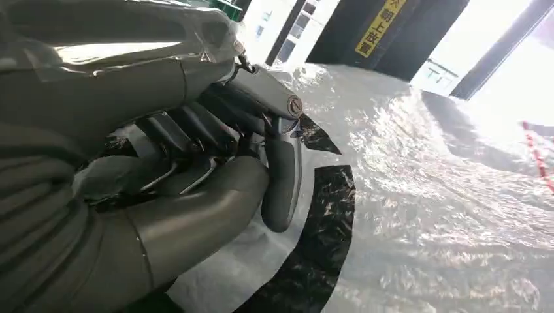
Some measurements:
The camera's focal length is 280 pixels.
- How far does the camera sit from pixel <386, 19>? (in millimeters) Tell me briefly.
- About 378 mm from the camera.
- What's the depth to pixel <353, 15>? (in millimeters) Tell me briefly.
- Roughly 392 mm.
- Say whether pixel <360, 34> is located less than 250 mm from the camera that shot this.
- Nope.
